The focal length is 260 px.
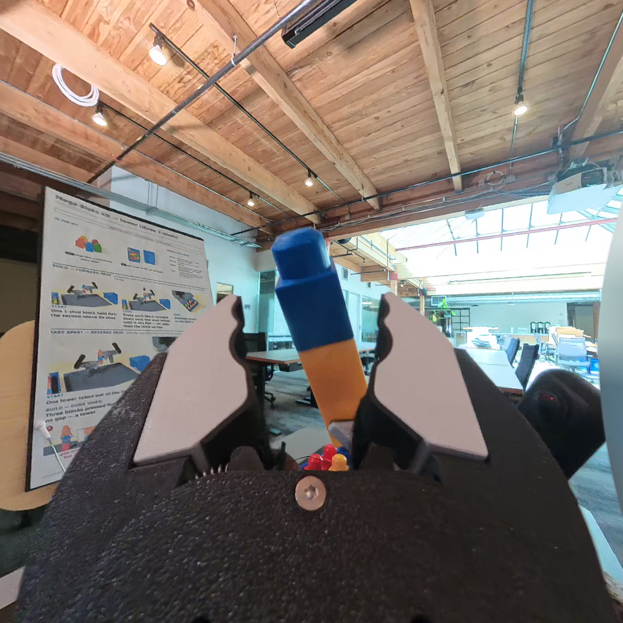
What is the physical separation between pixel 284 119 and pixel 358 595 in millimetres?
3738

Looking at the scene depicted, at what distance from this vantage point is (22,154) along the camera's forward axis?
3608mm

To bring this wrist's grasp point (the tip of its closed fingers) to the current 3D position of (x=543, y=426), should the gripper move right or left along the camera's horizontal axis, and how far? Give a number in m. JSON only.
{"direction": "right", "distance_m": 0.156}

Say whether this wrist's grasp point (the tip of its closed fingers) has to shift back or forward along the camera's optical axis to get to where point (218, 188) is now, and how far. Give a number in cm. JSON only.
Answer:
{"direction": "forward", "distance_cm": 442.1}

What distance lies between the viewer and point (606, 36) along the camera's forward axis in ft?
6.80

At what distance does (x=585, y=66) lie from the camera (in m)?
2.31

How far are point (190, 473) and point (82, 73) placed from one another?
3499 mm

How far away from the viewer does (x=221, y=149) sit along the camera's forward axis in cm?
330.0

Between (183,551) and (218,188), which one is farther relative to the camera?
(218,188)

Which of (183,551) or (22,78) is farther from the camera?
(22,78)

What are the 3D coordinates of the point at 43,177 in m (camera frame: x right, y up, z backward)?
(-4.477, 2.248, -4.368)

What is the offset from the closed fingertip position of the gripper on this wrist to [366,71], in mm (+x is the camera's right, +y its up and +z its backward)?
(508, 2209, -2271)

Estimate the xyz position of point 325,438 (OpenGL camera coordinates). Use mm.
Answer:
(48, -435, -898)

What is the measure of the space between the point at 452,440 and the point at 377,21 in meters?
3.03

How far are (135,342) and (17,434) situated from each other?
171 millimetres

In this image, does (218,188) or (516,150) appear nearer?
(516,150)

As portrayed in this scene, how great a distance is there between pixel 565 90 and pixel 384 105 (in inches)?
66.93

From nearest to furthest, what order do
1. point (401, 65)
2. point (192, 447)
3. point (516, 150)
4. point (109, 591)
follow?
1. point (109, 591)
2. point (192, 447)
3. point (401, 65)
4. point (516, 150)

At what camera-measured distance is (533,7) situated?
1871mm

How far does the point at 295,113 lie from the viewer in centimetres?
257.0

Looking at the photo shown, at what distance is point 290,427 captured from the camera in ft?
9.21

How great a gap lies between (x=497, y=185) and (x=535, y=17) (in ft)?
6.61

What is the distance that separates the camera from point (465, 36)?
2.10m

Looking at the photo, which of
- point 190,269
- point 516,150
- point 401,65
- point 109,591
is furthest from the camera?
point 516,150

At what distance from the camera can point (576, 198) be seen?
301.4 cm

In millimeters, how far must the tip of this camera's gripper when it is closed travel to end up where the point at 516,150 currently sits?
4634

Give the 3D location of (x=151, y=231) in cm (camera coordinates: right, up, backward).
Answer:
(-33.3, 16.6, -54.5)
